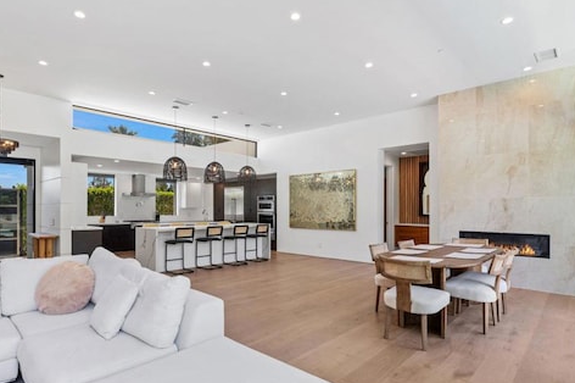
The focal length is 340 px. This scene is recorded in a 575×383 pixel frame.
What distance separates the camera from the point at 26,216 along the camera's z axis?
758cm

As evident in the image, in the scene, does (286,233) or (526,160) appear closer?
(526,160)

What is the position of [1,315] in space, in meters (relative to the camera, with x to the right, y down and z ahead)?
(-2.44, 1.06, 2.77)

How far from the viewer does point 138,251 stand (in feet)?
24.7

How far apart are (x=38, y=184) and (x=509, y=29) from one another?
9346 millimetres

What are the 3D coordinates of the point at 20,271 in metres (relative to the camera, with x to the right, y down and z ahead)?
(-2.42, 0.72, 2.95)

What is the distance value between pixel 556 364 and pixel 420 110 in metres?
5.71

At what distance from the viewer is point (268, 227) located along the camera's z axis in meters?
8.63

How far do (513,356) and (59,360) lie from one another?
11.9 feet

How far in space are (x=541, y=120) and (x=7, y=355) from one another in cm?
739

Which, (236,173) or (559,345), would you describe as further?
(236,173)

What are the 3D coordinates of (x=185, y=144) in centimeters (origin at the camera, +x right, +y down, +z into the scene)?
(-278, -126, 917)

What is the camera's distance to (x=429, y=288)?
11.5 ft

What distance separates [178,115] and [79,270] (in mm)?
5950

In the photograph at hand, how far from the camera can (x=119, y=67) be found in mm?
5378

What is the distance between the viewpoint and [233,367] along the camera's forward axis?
72.1 inches

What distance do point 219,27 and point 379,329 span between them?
4.02 meters

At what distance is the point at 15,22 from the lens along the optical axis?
403 centimetres

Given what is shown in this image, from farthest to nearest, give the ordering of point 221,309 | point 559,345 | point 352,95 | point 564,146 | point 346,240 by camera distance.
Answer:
point 346,240
point 352,95
point 564,146
point 559,345
point 221,309

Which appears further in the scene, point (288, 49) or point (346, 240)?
point (346, 240)

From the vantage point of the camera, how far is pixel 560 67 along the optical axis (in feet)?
18.2

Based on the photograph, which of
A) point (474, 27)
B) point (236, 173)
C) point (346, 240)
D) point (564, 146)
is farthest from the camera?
point (236, 173)

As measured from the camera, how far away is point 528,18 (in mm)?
4108
